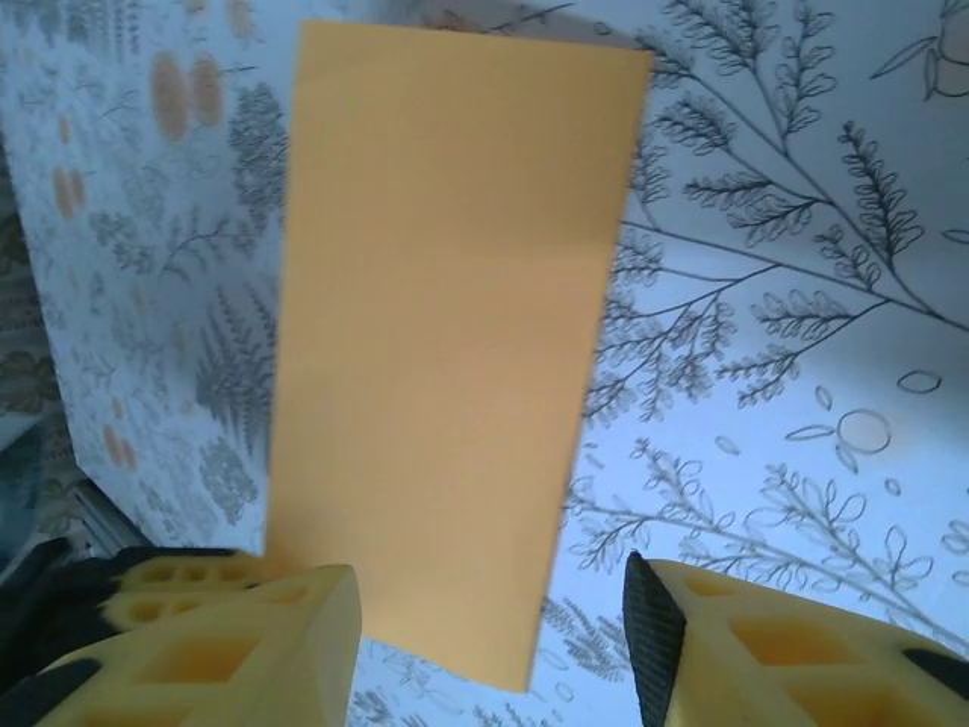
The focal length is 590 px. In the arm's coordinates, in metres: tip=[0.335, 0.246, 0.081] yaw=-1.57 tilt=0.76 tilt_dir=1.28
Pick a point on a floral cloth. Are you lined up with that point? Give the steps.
Floral cloth: at (775, 432)
Going straight down, the gripper lands at: (685, 456)
Offset right in the picture ≈ 0.020 m
Offset up in the picture ≈ 0.010 m
Picture right, in the arm's axes = (cos(yaw), sin(yaw)) = (cos(-1.57), sin(-1.57)) = (0.001, -1.000)
Picture up, in the arm's axes = (-sin(yaw), cos(yaw)) = (1.000, 0.001)
Move = offset right · picture right + offset up · picture up = 0.020 · (0.001, -1.000) + 0.010 · (1.000, 0.001) = (0.010, -0.020) m
Target = tip + move = (0.335, 0.246) + (0.010, -0.020) = (0.345, 0.226) m
Distance to move = √(0.010² + (-0.020)²) = 0.022 m
Lined up (within 0.02 m)? 0.022 ≥ 0.02, so no
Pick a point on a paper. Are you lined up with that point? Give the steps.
Paper: at (459, 162)
Going straight down, the gripper lands at: (685, 456)
Offset right in the picture ≈ -0.055 m
Offset up in the picture ≈ 0.070 m
Picture right, in the arm's axes = (cos(yaw), sin(yaw)) = (cos(-1.57), sin(-1.57)) = (0.001, -1.000)
Picture up, in the arm's axes = (-sin(yaw), cos(yaw)) = (1.000, 0.001)
Move = offset right · picture right + offset up · picture up = -0.055 · (0.001, -1.000) + 0.070 · (1.000, 0.001) = (0.070, 0.055) m
Target = tip + move = (0.335, 0.246) + (0.070, 0.055) = (0.405, 0.301) m
Distance to move = √(0.070² + 0.055²) = 0.089 m
Lined up (within 0.02 m)? 0.089 ≥ 0.02, so no
